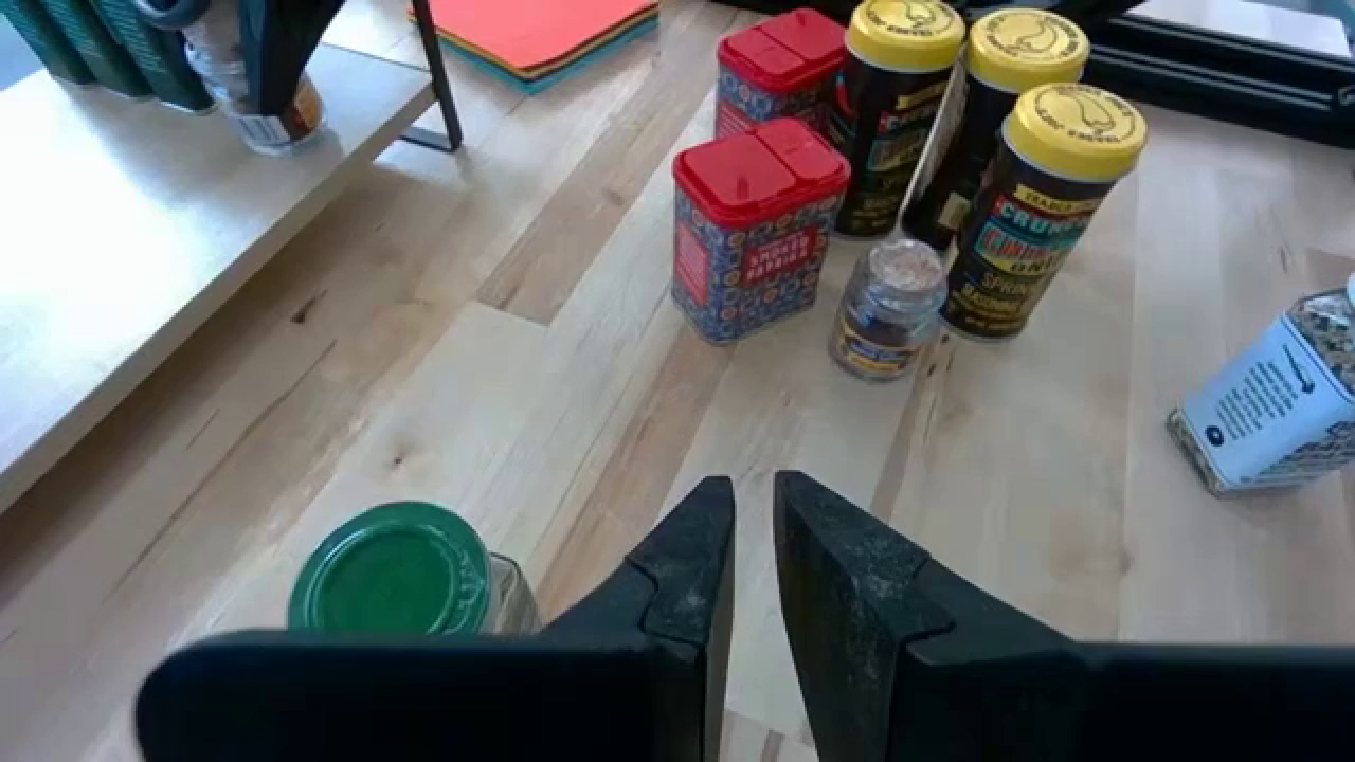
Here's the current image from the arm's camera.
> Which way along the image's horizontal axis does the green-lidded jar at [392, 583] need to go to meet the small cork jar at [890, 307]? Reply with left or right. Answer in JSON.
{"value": "right"}
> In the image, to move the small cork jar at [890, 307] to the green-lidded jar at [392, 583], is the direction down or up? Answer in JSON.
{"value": "down"}
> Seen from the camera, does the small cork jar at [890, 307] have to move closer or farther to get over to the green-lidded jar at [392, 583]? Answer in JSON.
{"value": "closer"}
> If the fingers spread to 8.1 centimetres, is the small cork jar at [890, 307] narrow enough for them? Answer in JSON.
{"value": true}
